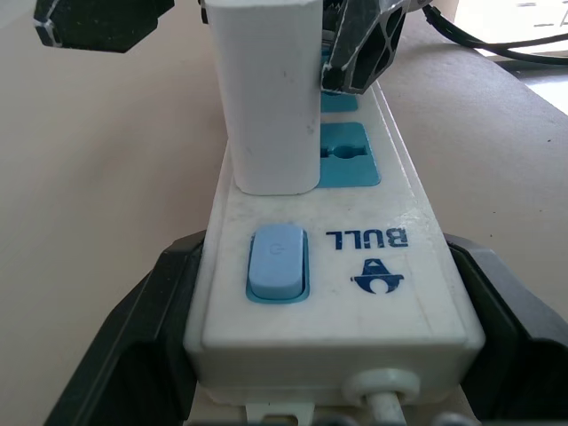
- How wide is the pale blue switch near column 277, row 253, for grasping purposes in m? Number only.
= 0.011
